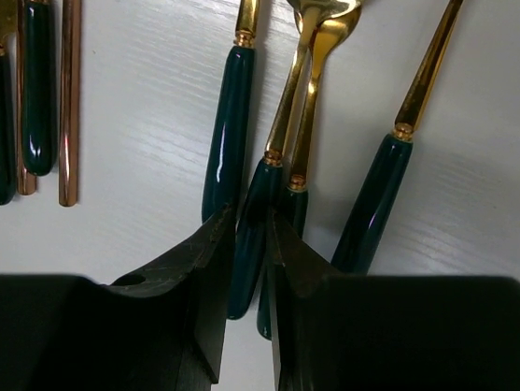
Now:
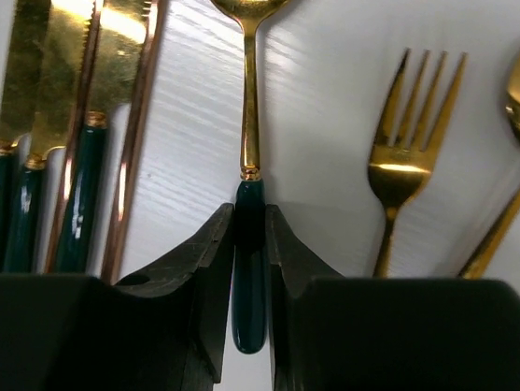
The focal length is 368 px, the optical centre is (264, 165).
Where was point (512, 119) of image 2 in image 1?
out of view
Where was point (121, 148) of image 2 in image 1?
[64, 24]
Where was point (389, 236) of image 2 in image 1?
[324, 83]
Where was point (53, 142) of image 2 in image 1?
[6, 27]
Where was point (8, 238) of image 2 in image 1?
out of view
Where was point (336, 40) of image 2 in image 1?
out of view
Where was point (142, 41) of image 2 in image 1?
out of view
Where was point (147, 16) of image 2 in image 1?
out of view
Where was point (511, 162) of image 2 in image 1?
out of view
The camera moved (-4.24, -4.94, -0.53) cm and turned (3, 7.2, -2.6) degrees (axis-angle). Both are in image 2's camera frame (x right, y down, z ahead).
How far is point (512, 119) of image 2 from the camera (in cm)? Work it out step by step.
In image 1: out of view, so can't triangulate
Depth by eye ≈ 12.1 cm
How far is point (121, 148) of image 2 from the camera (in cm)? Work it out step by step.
In image 1: (64, 24)
Lens distortion: small
Without the rotation = (64, 24) rotated by (-3, -7.2, 2.6) degrees = (11, 25)
Disparity in y = 25 − 148 = -123 px
Pixels from centre = 25 − 165 = -140 px
Depth = (focal length × move down − pixels from centre × move ahead) / disparity = (368 × (-4.94) − (-140) × (-0.53)) / (-123) = (-1817.92 − 74.2) / (-123) = -1892.12 / (-123) = 15.4 cm
